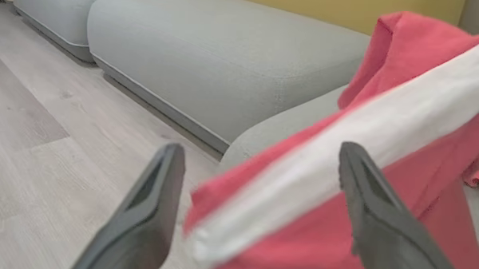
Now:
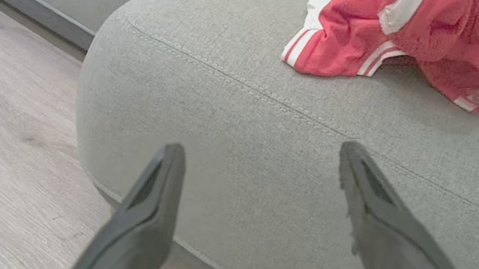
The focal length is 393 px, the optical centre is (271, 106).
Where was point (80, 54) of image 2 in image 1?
[218, 157]
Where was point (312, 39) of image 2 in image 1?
hidden
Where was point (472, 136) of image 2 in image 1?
out of view
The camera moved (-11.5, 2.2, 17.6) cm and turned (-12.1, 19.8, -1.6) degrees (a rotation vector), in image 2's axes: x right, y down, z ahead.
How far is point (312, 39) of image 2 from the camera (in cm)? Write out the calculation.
Match in image 1: hidden, so can't triangulate
Estimated depth ≈ 36.9 cm
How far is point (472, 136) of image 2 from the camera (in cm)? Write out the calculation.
Match in image 1: out of view, so can't triangulate
Estimated depth ≈ 36.0 cm
